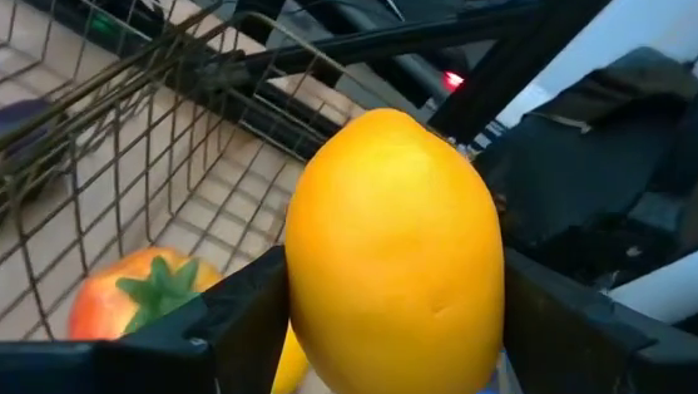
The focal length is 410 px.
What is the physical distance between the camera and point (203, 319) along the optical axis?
0.222 ft

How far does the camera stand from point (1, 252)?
21.9cm

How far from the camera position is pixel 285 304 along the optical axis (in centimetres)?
10.1

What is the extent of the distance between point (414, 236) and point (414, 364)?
0.029m

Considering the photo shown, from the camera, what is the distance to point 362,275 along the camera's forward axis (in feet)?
0.290

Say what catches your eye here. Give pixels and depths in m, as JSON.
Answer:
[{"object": "orange pepper", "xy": [145, 305], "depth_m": 0.184}, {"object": "yellow lemon", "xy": [396, 261], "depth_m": 0.088}]

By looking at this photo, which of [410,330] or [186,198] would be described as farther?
[186,198]

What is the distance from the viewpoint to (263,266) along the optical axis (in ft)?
0.308

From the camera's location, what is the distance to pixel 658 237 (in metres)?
0.413

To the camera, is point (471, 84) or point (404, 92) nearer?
point (471, 84)

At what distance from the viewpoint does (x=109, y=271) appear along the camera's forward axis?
0.194 metres

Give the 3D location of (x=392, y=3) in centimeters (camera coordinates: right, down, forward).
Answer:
(7.7, -34.0, 71.4)

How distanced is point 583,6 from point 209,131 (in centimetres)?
30.9

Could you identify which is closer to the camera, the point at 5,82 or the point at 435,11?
the point at 5,82

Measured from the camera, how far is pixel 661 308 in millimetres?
2245

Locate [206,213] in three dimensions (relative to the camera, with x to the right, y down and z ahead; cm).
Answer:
(-10.8, 1.3, 30.8)

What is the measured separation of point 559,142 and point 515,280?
971mm

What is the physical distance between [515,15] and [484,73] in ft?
0.161
